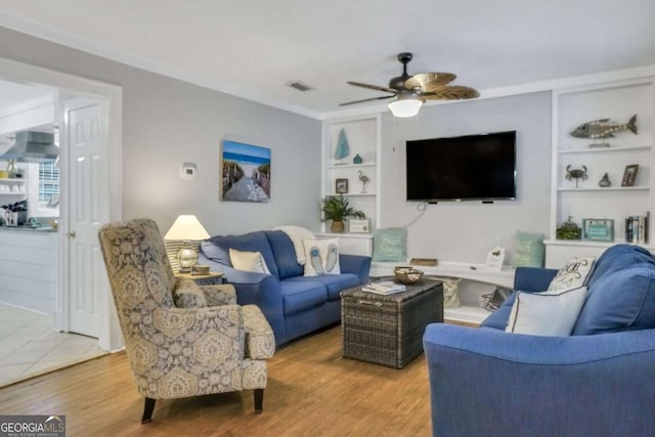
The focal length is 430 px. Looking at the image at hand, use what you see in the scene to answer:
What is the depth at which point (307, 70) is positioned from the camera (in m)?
3.97

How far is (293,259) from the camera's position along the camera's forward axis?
4457 millimetres

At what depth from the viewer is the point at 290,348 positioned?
3615 mm

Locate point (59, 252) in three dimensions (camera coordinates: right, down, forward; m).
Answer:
(-2.49, 0.31, 4.01)

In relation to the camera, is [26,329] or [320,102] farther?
[320,102]

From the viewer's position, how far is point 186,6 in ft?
8.93

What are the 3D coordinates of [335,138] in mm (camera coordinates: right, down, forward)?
(105, -1092, 5898)

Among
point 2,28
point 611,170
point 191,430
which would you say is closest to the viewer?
point 191,430

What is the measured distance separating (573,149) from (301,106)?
307 cm

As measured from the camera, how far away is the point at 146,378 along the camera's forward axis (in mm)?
2287

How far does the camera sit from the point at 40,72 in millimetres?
3031

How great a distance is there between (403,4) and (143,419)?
2862mm

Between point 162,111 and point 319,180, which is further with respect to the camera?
point 319,180

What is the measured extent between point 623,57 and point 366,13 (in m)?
2.43

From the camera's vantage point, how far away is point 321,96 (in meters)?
4.90

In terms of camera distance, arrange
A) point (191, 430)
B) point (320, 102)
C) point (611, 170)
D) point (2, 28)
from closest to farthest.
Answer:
point (191, 430)
point (2, 28)
point (611, 170)
point (320, 102)

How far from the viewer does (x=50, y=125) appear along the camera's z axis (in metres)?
4.94

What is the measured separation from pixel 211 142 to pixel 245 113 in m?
0.61

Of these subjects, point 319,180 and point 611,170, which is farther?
point 319,180

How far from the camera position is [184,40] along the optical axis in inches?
129

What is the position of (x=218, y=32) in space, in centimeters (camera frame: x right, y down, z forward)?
(-79, -135, 313)

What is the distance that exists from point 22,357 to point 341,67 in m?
3.53

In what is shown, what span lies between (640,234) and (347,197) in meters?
3.21
